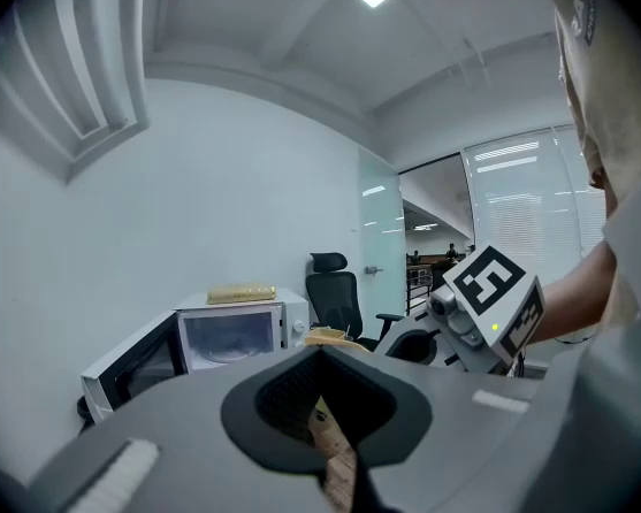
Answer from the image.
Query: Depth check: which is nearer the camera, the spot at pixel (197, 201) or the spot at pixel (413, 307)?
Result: The spot at pixel (197, 201)
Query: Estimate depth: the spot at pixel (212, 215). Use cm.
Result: About 98.2 cm
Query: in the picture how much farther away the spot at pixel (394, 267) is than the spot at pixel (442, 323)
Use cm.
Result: About 179.0 cm
